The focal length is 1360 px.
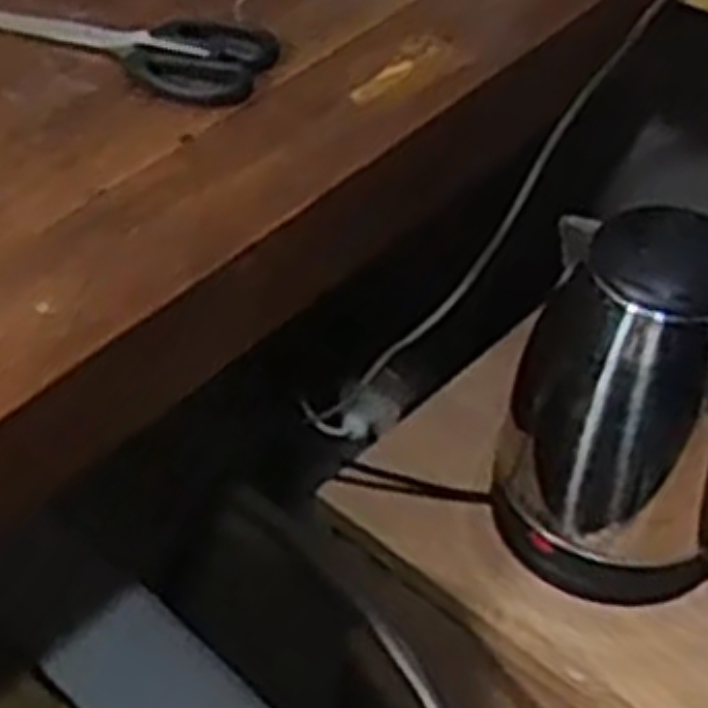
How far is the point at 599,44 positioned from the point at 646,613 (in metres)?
0.35

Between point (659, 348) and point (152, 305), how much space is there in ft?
1.01

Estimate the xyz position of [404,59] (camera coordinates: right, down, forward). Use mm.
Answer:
(27, -160, 732)

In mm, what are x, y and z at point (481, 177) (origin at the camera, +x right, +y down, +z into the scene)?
(84, -118, 910)

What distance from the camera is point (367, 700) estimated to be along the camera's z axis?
101.9 centimetres

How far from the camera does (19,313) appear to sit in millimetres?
575

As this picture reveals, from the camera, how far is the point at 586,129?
1109 millimetres

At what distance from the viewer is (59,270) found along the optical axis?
0.59 metres

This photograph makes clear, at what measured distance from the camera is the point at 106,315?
579mm

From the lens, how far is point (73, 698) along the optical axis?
0.75 m

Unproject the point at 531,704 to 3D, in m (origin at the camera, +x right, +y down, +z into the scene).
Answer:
(0.110, 0.220, 0.879)

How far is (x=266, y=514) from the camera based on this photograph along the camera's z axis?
33.78 inches

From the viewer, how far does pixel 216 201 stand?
637 mm

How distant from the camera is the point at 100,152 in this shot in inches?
25.88
